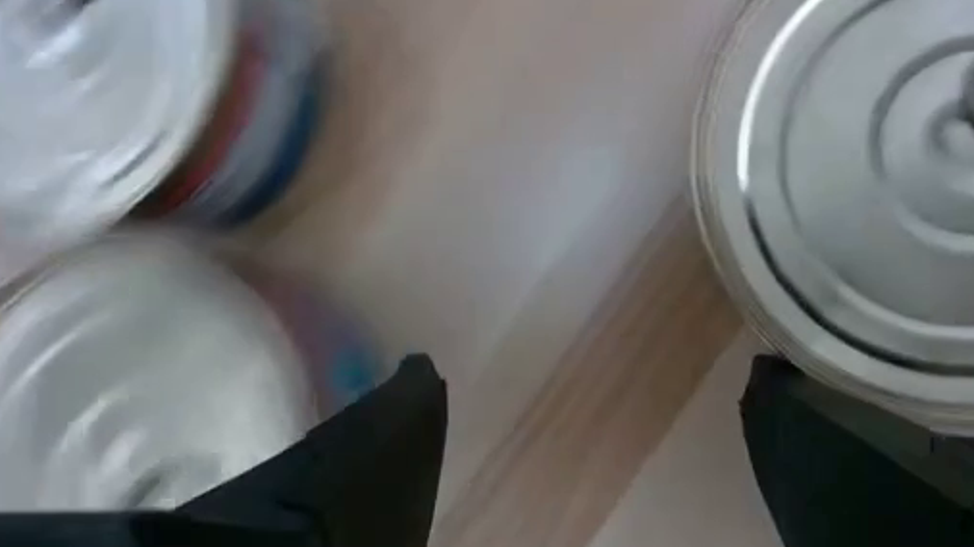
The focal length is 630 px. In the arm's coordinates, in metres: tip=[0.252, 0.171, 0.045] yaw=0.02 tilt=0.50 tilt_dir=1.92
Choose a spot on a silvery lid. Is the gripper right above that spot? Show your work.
Silvery lid: pixel (74, 18)
Where the gripper would land: (606, 382)
Error right in the image ~ -0.096 m
Error up in the image ~ 0.070 m
Image right, in the arm's axes = (cos(yaw), sin(yaw)) = (cos(0.02), sin(0.02)) = (1.000, 0.020)
Image up, in the arm's axes = (-sin(yaw), cos(yaw)) = (-0.020, 1.000)
Move = error right * image right + error up * image up = -0.096 * (1.000, 0.020) + 0.070 * (-0.020, 1.000) = (-0.097, 0.068) m
Target = tip + move = (0.252, 0.171) + (-0.097, 0.068) = (0.155, 0.239) m
Length of the move = sqrt((-0.097)**2 + 0.068**2) = 0.118 m
Lined up (within 0.02 m)? 0.118 >= 0.02, so no
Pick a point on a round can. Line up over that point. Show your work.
Round can: pixel (154, 361)
Where the gripper would land: (606, 382)
Error right in the image ~ -0.084 m
Error up in the image ~ 0.006 m
Image right, in the arm's axes = (cos(yaw), sin(yaw)) = (cos(0.02), sin(0.02)) = (1.000, 0.020)
Image up, in the arm's axes = (-sin(yaw), cos(yaw)) = (-0.020, 1.000)
Move = error right * image right + error up * image up = -0.084 * (1.000, 0.020) + 0.006 * (-0.020, 1.000) = (-0.084, 0.004) m
Target = tip + move = (0.252, 0.171) + (-0.084, 0.004) = (0.168, 0.175) m
Length of the move = sqrt((-0.084)**2 + 0.004**2) = 0.084 m
Lined up to begin with (within 0.02 m)? 0.084 >= 0.02, so no
